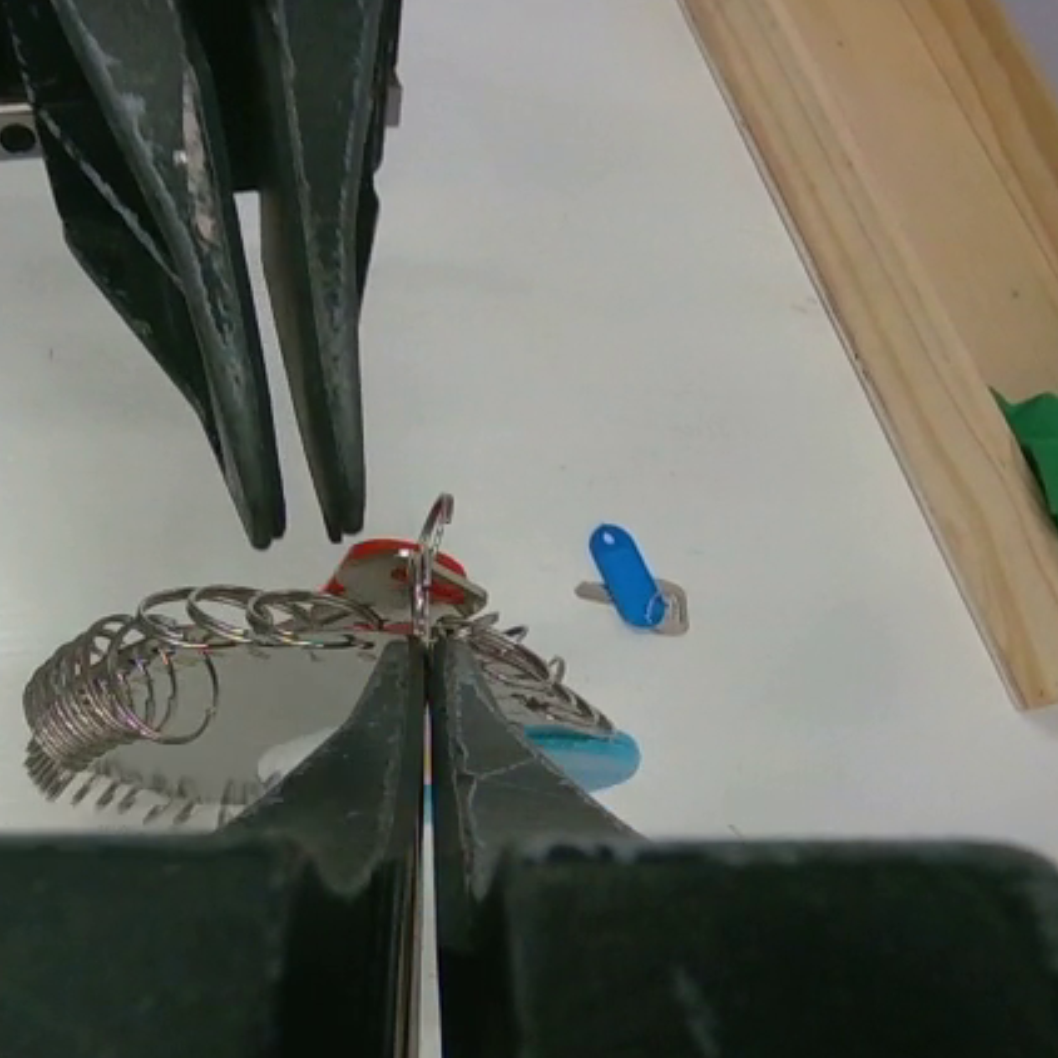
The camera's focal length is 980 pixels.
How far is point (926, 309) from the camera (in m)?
0.488
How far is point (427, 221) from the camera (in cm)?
45.9
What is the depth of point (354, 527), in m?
0.142
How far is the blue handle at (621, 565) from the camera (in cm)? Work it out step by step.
Actual size ≈ 4.9 cm
Edges: (601, 525), (653, 628)
Size in the image = √((653 - 601)² + (628 - 525)²) = 115 px
Distance = focal length × actual size / size in the image = 980 × 4.9 / 115 = 41.8 cm
